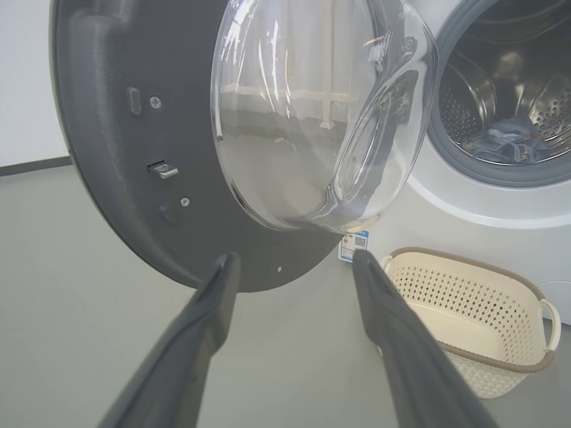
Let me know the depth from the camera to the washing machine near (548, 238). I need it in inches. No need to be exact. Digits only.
18

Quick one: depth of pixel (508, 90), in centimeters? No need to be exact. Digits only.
64

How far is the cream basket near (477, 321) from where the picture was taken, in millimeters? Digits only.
552

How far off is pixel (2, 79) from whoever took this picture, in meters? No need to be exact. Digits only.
1.09

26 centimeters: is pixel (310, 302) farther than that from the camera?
yep

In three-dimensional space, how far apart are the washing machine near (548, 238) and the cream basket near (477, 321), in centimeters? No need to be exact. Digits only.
21

